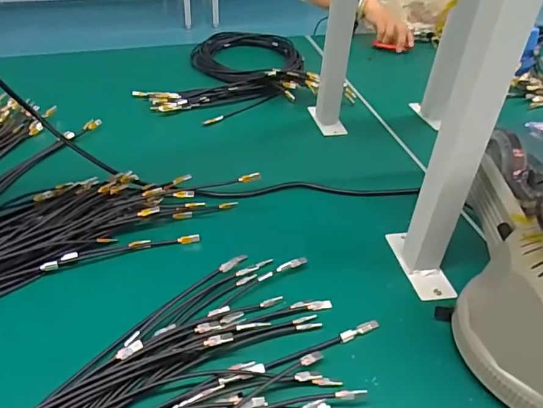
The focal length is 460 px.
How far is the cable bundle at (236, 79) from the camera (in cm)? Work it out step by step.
Endpoints: (134, 96), (298, 50)
Physical size ≈ 32.8 cm
Size in pixels = √((298 - 134)² + (96 - 50)²) = 170 px
Depth = focal length · physical size / size in pixels = 460 · 32.8 / 170 = 88.8 cm
